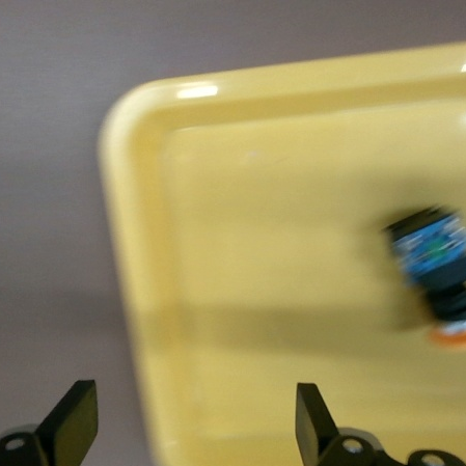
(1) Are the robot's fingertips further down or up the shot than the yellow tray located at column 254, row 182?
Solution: Down
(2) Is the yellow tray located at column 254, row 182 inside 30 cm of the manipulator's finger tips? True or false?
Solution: True
